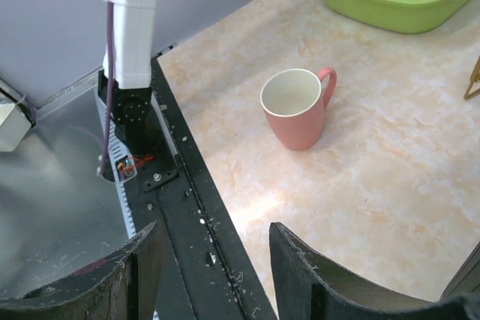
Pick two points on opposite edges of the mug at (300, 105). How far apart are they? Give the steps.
Actual size ≈ 8.9 cm
Opposite edges: (261, 94), (324, 112)
Size in the image = √((324 - 261)² + (112 - 94)²) = 66 px
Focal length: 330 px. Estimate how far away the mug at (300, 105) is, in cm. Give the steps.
Depth = focal length · actual size / size in the image = 330 · 8.9 / 66 = 44.5 cm
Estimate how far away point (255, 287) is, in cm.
44.1
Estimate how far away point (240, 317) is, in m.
0.427
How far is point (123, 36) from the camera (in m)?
0.438
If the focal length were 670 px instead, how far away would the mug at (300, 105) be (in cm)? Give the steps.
Depth = focal length · actual size / size in the image = 670 · 8.9 / 66 = 90.3 cm
